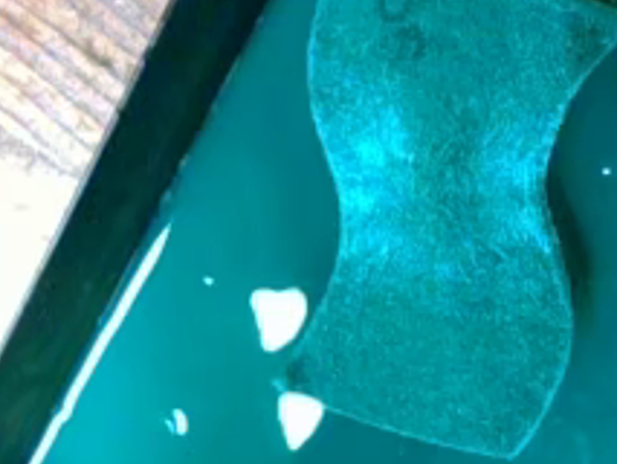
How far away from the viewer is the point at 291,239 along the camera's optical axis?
0.857 ft

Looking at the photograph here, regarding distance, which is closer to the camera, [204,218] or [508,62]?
[508,62]

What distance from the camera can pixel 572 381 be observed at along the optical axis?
9.75 inches

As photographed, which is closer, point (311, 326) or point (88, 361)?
point (311, 326)

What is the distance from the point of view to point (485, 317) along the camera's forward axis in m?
0.224

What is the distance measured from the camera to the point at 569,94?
0.214 metres

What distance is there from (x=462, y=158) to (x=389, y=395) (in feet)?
0.201

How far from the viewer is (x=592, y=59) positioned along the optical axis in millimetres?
210

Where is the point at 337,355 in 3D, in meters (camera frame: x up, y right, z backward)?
(-0.030, 0.008, -0.235)

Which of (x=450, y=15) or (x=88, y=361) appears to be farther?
(x=88, y=361)

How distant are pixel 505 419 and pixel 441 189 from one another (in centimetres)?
5.9

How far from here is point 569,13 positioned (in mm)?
207

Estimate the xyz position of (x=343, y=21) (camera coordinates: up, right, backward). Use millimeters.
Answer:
(47, 9, -216)

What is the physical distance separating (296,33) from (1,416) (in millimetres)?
126

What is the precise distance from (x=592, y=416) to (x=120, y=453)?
13.6 cm

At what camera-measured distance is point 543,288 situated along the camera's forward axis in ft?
0.733

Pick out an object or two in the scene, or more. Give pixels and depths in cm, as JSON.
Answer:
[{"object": "sponge", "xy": [447, 195], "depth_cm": 22.1}]

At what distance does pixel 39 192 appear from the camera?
0.919 ft
